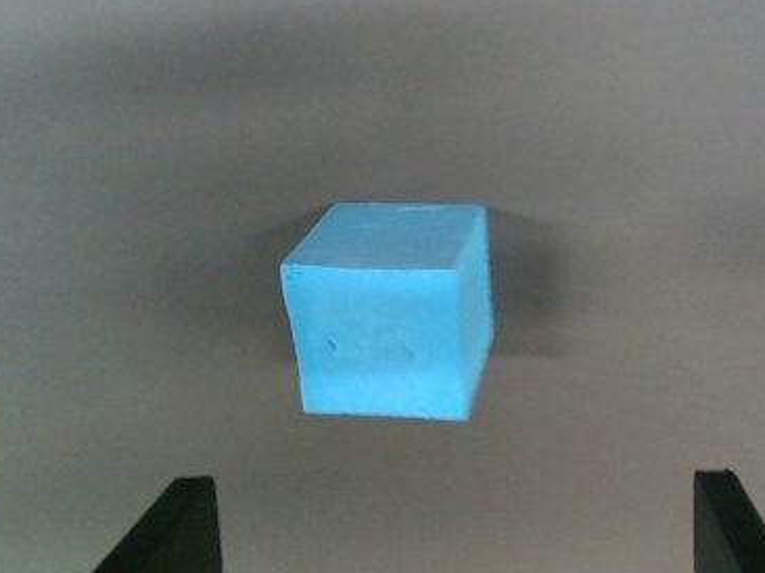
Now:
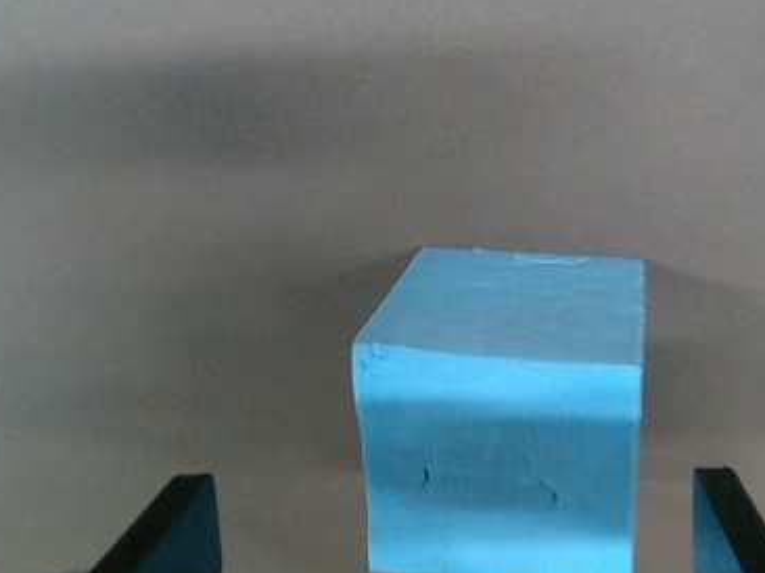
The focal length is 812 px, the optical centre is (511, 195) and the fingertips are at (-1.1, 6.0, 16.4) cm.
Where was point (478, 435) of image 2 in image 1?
[364, 319]
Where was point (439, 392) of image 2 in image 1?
[338, 293]
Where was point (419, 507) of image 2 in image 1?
[328, 365]
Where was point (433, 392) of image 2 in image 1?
[334, 293]
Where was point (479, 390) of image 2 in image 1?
[365, 290]
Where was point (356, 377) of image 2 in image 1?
[284, 286]
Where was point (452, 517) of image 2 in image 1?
[350, 371]
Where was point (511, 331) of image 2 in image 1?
[385, 253]
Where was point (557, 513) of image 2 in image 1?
[416, 365]
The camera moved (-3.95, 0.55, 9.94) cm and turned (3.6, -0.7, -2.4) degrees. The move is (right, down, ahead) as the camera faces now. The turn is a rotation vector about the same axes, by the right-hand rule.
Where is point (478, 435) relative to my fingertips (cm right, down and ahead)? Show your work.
Same point in image 1: (364, 319)
Lens distortion: small
Without the rotation = (364, 319) rotated by (-3.6, 0.7, 2.4) degrees = (366, 365)
Parallax in x = 366 − 478 = -112 px
Pixels from centre = 366 − 511 = -145 px
Depth = (focal length × move right − pixels from centre × move ahead) ÷ parallax = (812 × (-3.95) − (-145) × 9.94) ÷ (-112) = (-3207.4 − (-1441.3)) ÷ (-112) = -1766.1 ÷ (-112) = 15.8 cm
Right of the camera = (x − centre x) × depth ÷ focal length = (478 − 511) × 15.8 ÷ 812 = -0.6 cm
Down from the camera = (y − centre y) × depth ÷ focal length = (435 − 195) × 15.8 ÷ 812 = 4.7 cm
From the fingertips = (right, down, depth) − fingertips = (-0.6, 4.7, 15.8) − (-1.1, 6.0, 16.4) = (0.5, -1.3, -0.6) cm
Is that point where the fingertips would close? maybe
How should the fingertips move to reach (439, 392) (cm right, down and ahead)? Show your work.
Same point in image 1: (338, 293)
Lens distortion: small
Without the rotation = (338, 293) rotated by (-3.6, 0.7, 2.4) degrees = (342, 338)
Parallax in x = 342 − 439 = -97 px
Pixels from centre = 342 − 511 = -169 px
Depth = (focal length × move right − pixels from centre × move ahead) ÷ parallax = (812 × (-3.95) − (-169) × 9.94) ÷ (-97) = (-3207.4 − (-1679.86)) ÷ (-97) = -1527.54 ÷ (-97) = 15.7 cm
Right of the camera = (x − centre x) × depth ÷ focal length = (439 − 511) × 15.7 ÷ 812 = -1.4 cm
Down from the camera = (y − centre y) × depth ÷ focal length = (392 − 195) × 15.7 ÷ 812 = 3.8 cm
From the fingertips = (right, down, depth) − fingertips = (-1.4, 3.8, 15.7) − (-1.1, 6.0, 16.4) = (-0.3, -2.2, -0.7) cm
Is that point where the fingertips would close? no
